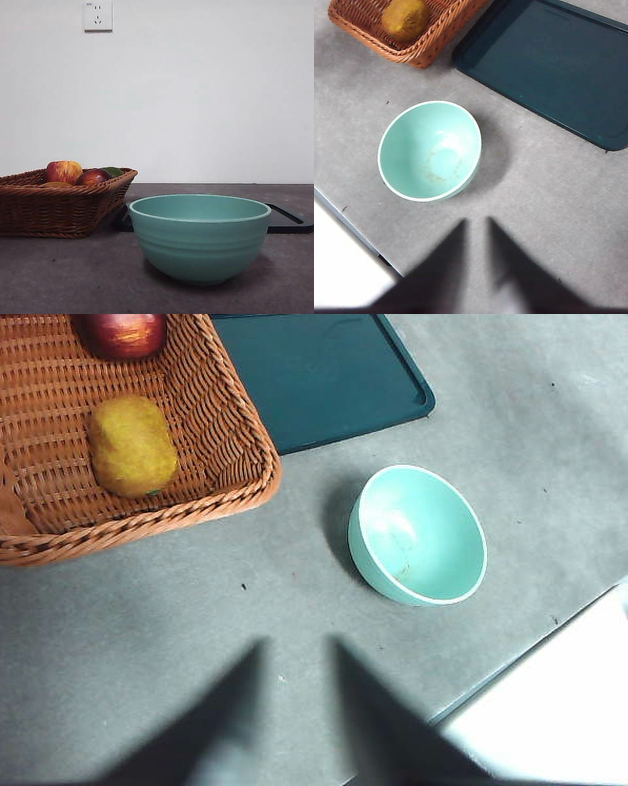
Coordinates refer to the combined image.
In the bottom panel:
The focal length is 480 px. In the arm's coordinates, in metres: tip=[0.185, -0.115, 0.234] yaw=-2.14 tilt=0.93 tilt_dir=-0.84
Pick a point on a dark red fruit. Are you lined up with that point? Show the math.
Dark red fruit: at (122, 319)
Spot straight below the gripper: (182, 746)
Offset right in the picture ≈ -0.086 m
Offset up in the picture ≈ 0.266 m
Picture right, in the arm's axes = (cos(yaw), sin(yaw)) = (cos(-2.14), sin(-2.14)) = (-0.539, -0.842)
Picture up, in the arm's axes = (-sin(yaw), cos(yaw)) = (0.842, -0.539)
Move = offset right × picture right + offset up × picture up = -0.086 × (-0.539, -0.842) + 0.266 × (0.842, -0.539) = (0.270, -0.071) m
New position = tip + move = (0.185, -0.115) + (0.270, -0.071) = (0.455, -0.186) m
Distance to move = √(0.270² + (-0.071)²) = 0.279 m
Lined up (within 0.02 m)? 0.279 ≥ 0.02, so no
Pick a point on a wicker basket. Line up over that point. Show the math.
Wicker basket: at (229, 480)
Spot straight below the gripper: (182, 746)
Offset right in the picture ≈ 0.008 m
Offset up in the picture ≈ 0.179 m
Picture right, in the arm's axes = (cos(yaw), sin(yaw)) = (cos(-2.14), sin(-2.14)) = (-0.539, -0.842)
Picture up, in the arm's axes = (-sin(yaw), cos(yaw)) = (0.842, -0.539)
Move = offset right × picture right + offset up × picture up = 0.008 × (-0.539, -0.842) + 0.179 × (0.842, -0.539) = (0.146, -0.103) m
New position = tip + move = (0.185, -0.115) + (0.146, -0.103) = (0.331, -0.218) m
Distance to move = √(0.146² + (-0.103)²) = 0.179 m
Lined up before moving (within 0.02 m)? 0.179 ≥ 0.02, so no
